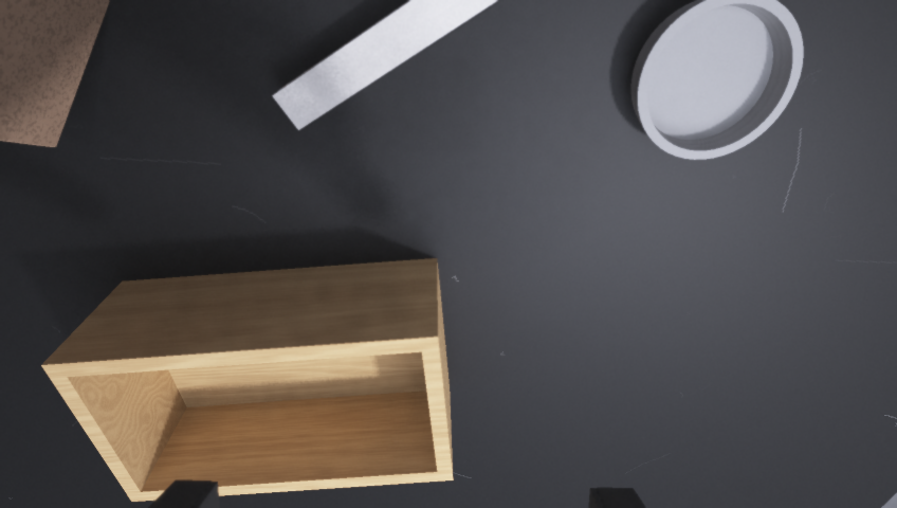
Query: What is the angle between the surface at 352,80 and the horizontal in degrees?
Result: 0
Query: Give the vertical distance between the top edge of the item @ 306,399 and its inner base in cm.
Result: 4.3
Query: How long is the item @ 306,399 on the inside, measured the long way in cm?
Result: 11.9
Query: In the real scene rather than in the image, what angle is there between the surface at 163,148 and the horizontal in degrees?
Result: 0
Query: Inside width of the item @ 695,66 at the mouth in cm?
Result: 4.5
